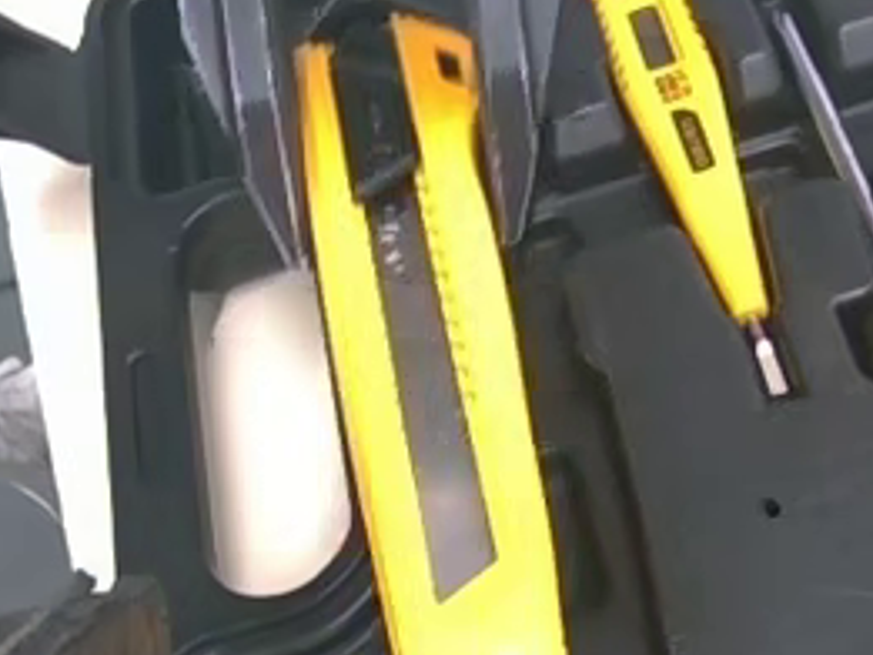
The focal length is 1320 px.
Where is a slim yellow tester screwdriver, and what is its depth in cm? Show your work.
Location: (673, 31)
Edge pixels: (653, 156), (731, 127)
Size in the image = √((731 − 653)² + (156 − 127)²) = 83 px
Real size ≈ 1.5 cm
Depth = focal length × real size / size in the image = 1320 × 1.5 / 83 = 23.9 cm
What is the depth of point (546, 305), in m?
0.24
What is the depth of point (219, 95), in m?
0.23
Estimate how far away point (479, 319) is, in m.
0.22
